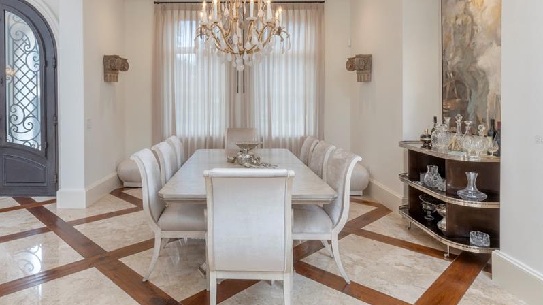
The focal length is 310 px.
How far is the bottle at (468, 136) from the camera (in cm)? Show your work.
Edge pixels: (467, 120), (468, 156)
True size ≈ 32.2 cm
Apparent size = √((468 − 467)² + (156 − 120)²) = 36 px
Distance from the camera = focal length × true size / apparent size = 310 × 32.2 / 36 = 277.3 cm
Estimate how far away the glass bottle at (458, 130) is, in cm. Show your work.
Edge pixels: (458, 114), (457, 151)
True size ≈ 35.0 cm
Apparent size = √((458 − 457)² + (151 − 114)²) = 37 px
Distance from the camera = focal length × true size / apparent size = 310 × 35.0 / 37 = 293.2 cm
